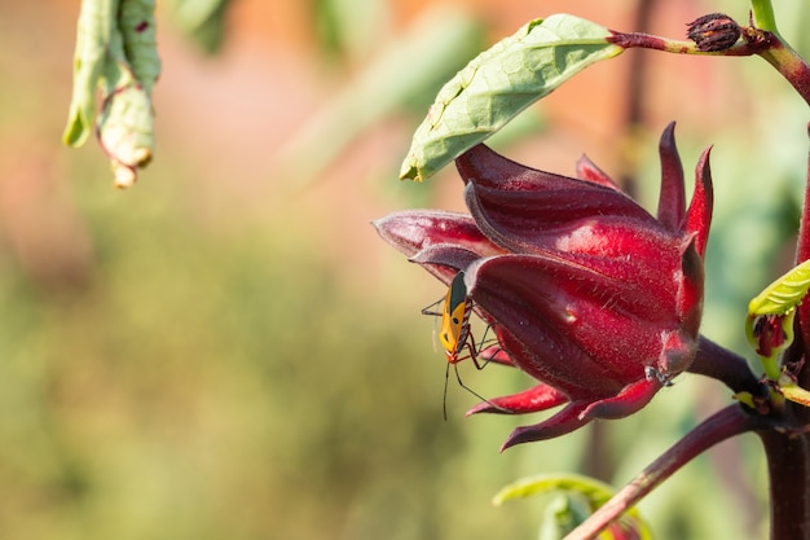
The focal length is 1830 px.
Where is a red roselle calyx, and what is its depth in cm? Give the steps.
Pixel: (572, 280)
Opposite edges: (399, 213), (694, 352)
Apparent size = √((694 − 399)² + (352 − 213)²) = 326 px
True size ≈ 4.4 cm
Depth = focal length × true size ÷ apparent size = 1830 × 4.4 ÷ 326 = 24.7 cm
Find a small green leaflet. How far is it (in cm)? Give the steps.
Pixel: (503, 87)
Opposite edges: (400, 172), (591, 22)
Apparent size = √((591 − 400)² + (172 − 22)²) = 243 px
True size ≈ 3.2 cm
Depth = focal length × true size ÷ apparent size = 1830 × 3.2 ÷ 243 = 24.1 cm
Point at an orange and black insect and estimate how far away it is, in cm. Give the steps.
Pixel: (456, 332)
Opposite edges: (445, 418), (456, 275)
Apparent size = √((456 − 445)² + (418 − 275)²) = 143 px
True size ≈ 2.0 cm
Depth = focal length × true size ÷ apparent size = 1830 × 2.0 ÷ 143 = 25.6 cm
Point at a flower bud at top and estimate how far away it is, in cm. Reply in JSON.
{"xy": [713, 33], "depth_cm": 23.5}
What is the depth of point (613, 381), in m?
0.24
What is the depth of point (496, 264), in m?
0.24
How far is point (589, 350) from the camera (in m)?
0.24
